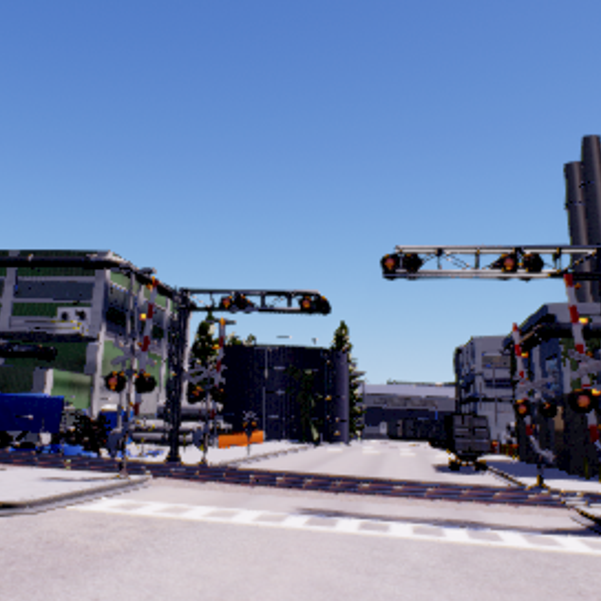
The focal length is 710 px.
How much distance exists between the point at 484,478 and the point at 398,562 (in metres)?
30.5

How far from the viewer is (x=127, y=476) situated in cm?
2690

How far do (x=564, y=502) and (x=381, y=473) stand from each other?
15571 millimetres

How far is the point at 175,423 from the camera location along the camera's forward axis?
121 feet

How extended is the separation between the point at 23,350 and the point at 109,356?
23.5ft

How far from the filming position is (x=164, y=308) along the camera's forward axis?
236ft

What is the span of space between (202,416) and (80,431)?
20.1 metres

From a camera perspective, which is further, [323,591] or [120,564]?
[120,564]

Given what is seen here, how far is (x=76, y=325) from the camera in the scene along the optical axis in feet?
184

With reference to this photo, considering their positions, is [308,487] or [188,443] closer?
[308,487]

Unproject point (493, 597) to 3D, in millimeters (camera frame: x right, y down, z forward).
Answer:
(3056, 4732, 12829)

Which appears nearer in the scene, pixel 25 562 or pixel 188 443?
pixel 25 562

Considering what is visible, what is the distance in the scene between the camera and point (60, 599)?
10.6 m

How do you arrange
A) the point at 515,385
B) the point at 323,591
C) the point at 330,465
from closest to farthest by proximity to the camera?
the point at 323,591, the point at 330,465, the point at 515,385

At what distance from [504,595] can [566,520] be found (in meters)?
13.1

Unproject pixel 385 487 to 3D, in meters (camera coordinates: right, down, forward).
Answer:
(3.11, 7.05, 29.56)

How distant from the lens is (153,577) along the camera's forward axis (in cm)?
1239

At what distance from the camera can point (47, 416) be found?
38052 millimetres

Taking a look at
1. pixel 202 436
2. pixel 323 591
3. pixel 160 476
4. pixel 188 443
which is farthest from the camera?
pixel 188 443

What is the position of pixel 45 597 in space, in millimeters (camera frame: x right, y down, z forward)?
(-3744, 4194, 10608)

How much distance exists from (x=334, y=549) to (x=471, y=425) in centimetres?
3387

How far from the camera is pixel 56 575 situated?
473 inches

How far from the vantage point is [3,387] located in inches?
1872
